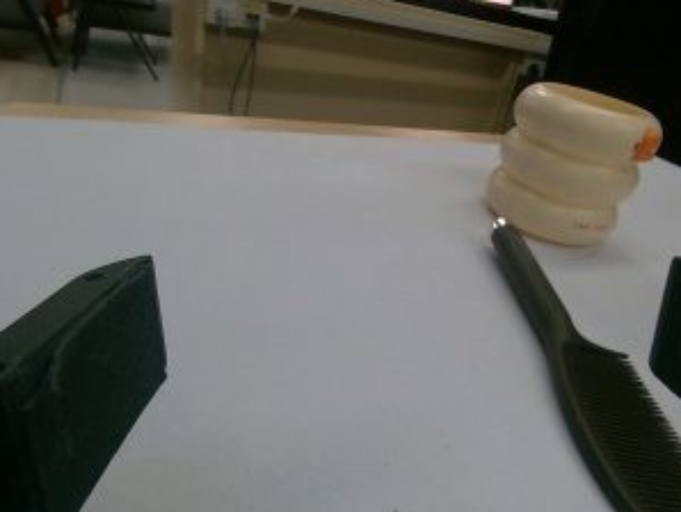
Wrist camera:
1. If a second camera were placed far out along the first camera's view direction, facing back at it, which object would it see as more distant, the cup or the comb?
the comb
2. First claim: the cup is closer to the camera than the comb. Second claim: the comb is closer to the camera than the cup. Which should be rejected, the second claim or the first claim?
the first claim
